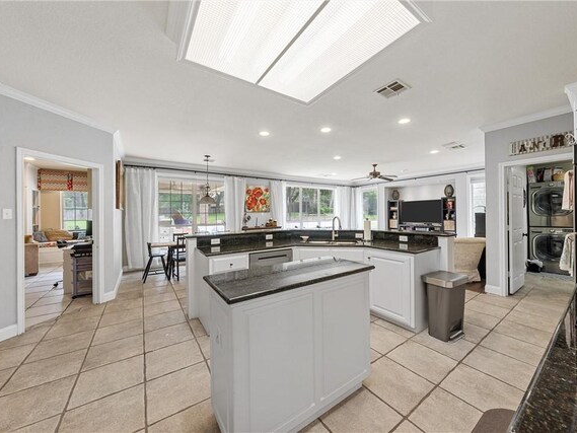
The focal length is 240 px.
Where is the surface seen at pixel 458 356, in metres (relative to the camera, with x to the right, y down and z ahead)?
(1.49, 1.22, 2.06)

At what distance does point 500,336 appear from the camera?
236 centimetres

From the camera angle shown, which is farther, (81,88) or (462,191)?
(462,191)

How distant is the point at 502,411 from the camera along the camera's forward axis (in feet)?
3.18

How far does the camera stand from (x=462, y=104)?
280cm

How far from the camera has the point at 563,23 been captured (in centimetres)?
158

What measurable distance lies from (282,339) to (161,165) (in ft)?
18.7

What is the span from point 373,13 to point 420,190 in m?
7.78

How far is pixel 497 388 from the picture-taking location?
1.67m

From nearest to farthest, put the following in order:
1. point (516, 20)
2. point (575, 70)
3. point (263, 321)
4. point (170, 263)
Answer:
point (263, 321)
point (516, 20)
point (575, 70)
point (170, 263)

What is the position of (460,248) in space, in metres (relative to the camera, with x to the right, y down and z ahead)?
(2.93, 0.55, 3.99)

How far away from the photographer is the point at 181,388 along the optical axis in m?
1.82

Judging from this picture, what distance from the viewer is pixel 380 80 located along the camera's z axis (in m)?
2.28

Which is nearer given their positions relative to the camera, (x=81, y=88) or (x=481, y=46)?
(x=481, y=46)

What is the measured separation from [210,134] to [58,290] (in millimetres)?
3704

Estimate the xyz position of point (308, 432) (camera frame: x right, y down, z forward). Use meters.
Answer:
(0.12, 1.25, 1.40)

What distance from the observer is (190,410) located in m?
1.62

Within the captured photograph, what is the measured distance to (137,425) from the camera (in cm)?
152

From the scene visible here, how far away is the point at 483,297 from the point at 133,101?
522 centimetres

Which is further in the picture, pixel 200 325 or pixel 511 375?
pixel 200 325

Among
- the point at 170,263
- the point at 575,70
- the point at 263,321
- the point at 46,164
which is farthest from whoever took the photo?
the point at 46,164

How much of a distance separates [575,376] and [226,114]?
3378 mm

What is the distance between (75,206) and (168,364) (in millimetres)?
7894
